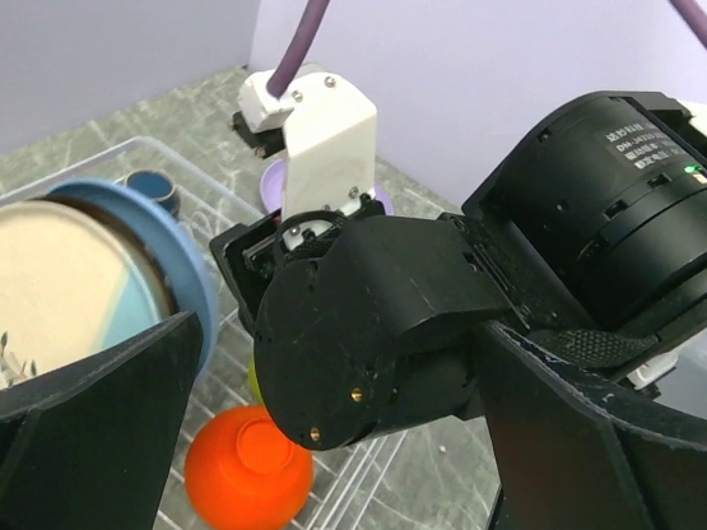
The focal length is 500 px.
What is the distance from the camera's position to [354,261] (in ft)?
0.495

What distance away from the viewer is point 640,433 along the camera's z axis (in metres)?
0.066

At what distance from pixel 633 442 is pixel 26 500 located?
0.086m

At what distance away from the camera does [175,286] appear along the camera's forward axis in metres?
0.362

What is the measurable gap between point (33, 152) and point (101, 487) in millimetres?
665

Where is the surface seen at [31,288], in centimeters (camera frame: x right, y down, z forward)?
(-24.2, 1.8, 37.2)

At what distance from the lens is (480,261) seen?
166mm

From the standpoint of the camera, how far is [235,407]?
0.450m

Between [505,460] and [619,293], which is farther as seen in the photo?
[619,293]

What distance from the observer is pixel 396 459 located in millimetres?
522

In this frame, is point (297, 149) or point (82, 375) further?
point (297, 149)

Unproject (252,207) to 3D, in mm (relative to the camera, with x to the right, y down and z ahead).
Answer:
(-138, -79, 684)

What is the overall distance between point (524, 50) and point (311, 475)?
2.085ft

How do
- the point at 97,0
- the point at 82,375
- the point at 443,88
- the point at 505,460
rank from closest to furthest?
the point at 82,375
the point at 505,460
the point at 97,0
the point at 443,88

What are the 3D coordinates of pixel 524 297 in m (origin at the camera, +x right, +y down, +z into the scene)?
(0.056, 0.011, 0.164)

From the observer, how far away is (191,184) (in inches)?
26.90

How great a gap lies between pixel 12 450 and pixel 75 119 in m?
0.727

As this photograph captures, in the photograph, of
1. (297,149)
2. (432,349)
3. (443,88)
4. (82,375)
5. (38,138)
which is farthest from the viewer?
(443,88)

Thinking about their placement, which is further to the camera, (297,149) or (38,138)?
(38,138)

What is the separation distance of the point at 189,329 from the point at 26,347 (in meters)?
0.321

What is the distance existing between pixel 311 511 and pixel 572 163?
1.343 ft

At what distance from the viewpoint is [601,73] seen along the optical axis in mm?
685

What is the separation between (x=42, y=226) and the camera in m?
0.361
